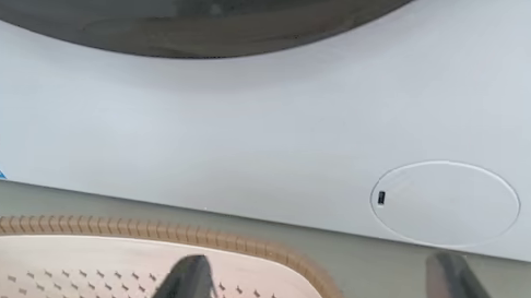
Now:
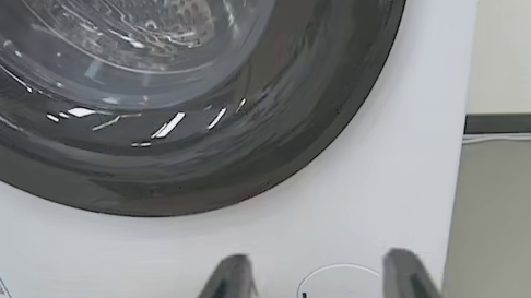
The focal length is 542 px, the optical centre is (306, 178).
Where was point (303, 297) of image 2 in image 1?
[379, 197]
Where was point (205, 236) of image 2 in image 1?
[239, 99]
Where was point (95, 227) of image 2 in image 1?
[70, 65]
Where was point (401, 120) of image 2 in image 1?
out of view
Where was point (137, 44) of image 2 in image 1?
out of view
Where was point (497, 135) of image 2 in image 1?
out of view
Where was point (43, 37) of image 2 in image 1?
out of view
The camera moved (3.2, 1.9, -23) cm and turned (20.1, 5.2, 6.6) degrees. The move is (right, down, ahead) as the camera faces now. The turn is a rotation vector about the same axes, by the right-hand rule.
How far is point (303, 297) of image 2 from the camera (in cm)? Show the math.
Match in image 1: (379, 197)
Lens distortion: small
Without the rotation = (379, 197) rotated by (-20.1, -5.2, -6.6) degrees = (346, 390)
Shift in y = 390 - 297 = 93 px
Pixels from centre = 390 - 178 = 212 px
Depth = (focal length * move down - pixels from centre * move ahead) / shift = (542 * 1.9 - 212 * (-23)) / 93 = (1029.8 - (-4876)) / 93 = 5905.8 / 93 = 63.5 cm
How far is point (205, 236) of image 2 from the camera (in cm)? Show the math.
Match in image 1: (239, 99)
Lens distortion: small
Without the rotation = (239, 99) rotated by (-20.1, -5.2, -6.6) degrees = (189, 303)
Shift in y = 303 - 236 = 67 px
Pixels from centre = 303 - 178 = 125 px
Depth = (focal length * move down - pixels from centre * move ahead) / shift = (542 * 1.9 - 125 * (-23)) / 67 = (1029.8 - (-2875)) / 67 = 3904.8 / 67 = 58.3 cm
